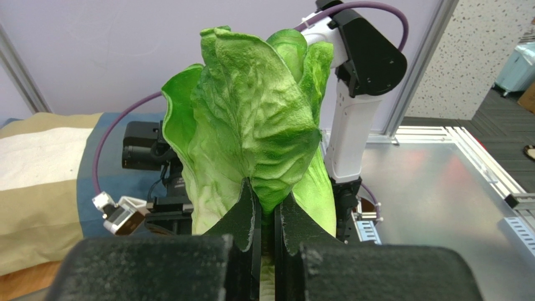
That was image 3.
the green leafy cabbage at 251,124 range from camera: 9.9 cm
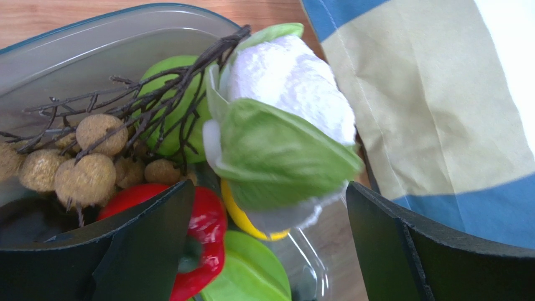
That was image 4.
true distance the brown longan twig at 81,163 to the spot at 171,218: 5.7 cm
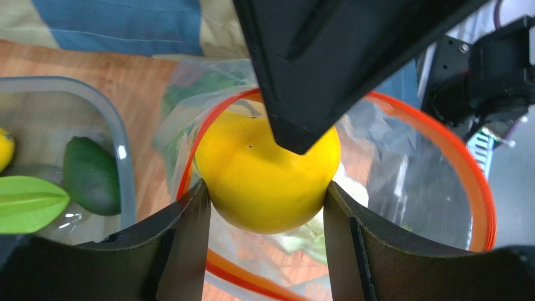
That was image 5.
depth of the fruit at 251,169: 11.9 cm
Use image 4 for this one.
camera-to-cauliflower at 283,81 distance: 12.7 cm
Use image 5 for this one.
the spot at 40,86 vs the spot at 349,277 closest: the spot at 349,277
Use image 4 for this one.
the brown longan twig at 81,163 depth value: 13.1 cm
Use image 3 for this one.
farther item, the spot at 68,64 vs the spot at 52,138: the spot at 68,64
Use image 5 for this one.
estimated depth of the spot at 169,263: 7.5 cm
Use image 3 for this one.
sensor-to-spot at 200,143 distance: 13.8 cm
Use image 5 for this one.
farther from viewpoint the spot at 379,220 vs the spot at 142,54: the spot at 142,54
